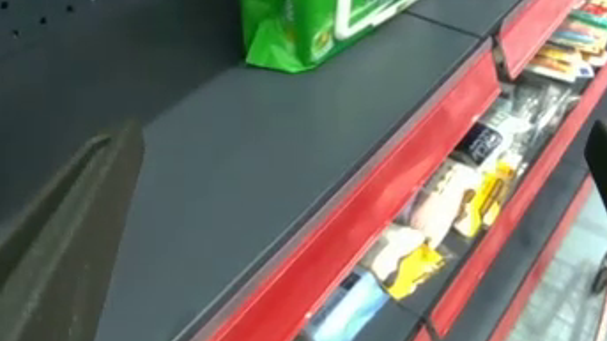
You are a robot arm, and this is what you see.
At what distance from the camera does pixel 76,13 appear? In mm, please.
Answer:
512mm
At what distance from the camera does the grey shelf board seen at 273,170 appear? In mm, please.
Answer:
366mm
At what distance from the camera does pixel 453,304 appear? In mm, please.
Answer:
798mm
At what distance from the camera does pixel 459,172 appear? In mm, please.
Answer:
828mm
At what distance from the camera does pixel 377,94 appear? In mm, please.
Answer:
416mm
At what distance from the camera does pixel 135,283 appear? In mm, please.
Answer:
311mm
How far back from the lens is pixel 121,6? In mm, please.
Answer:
533mm
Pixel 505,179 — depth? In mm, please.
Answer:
864mm
